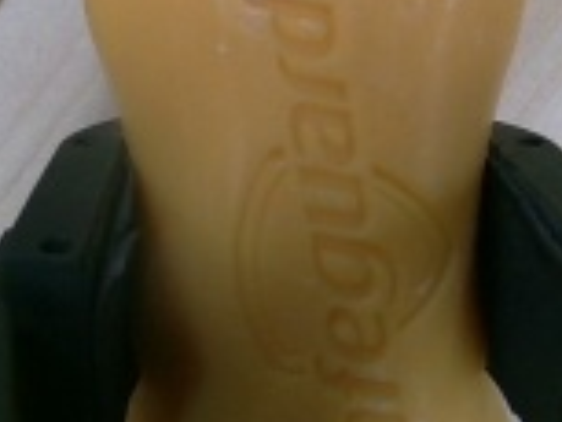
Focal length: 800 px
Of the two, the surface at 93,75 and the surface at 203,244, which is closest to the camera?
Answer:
surface at 203,244
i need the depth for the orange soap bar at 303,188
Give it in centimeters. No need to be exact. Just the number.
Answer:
8
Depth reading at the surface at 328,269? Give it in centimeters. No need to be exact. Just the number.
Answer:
8
